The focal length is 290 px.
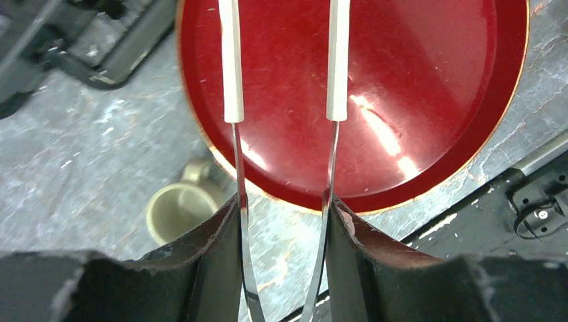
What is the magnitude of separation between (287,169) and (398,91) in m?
0.133

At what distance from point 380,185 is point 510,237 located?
0.157 metres

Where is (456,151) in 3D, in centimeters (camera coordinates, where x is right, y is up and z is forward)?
(16.4, 1.0, 28.1)

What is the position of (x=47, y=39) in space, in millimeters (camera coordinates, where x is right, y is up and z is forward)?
(-195, 99, 233)

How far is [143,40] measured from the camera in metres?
0.256

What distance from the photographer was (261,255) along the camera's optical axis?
0.073 metres

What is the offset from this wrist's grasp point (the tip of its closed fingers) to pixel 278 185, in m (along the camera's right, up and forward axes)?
(-0.008, -0.005, 0.147)

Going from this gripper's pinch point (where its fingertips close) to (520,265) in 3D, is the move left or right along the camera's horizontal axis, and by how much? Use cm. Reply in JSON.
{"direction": "right", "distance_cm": 2.9}

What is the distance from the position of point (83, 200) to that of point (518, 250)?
478 mm

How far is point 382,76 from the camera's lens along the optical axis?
0.276 meters

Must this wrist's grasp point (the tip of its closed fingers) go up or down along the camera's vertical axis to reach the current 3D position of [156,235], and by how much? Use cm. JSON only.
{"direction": "down", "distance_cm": 4.9}

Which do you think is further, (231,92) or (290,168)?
(290,168)

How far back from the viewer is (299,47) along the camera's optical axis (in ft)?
0.892

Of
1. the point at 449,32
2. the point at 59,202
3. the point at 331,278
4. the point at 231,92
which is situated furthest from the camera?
the point at 59,202

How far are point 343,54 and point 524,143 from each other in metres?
0.285

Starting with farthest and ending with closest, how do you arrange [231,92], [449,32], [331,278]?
[449,32]
[231,92]
[331,278]

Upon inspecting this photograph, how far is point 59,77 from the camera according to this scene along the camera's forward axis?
284 millimetres

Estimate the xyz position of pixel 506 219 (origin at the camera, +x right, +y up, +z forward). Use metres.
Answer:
(0.234, -0.062, 0.308)

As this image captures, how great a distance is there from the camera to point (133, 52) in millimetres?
259

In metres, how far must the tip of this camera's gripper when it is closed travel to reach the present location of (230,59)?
0.072

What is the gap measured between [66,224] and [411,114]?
38.9cm

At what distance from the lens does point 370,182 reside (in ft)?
0.981

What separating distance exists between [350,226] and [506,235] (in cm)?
31.6

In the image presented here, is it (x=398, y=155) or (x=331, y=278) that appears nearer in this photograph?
(x=331, y=278)

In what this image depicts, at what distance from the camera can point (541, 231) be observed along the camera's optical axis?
30.2 cm

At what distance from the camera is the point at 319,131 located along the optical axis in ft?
0.947
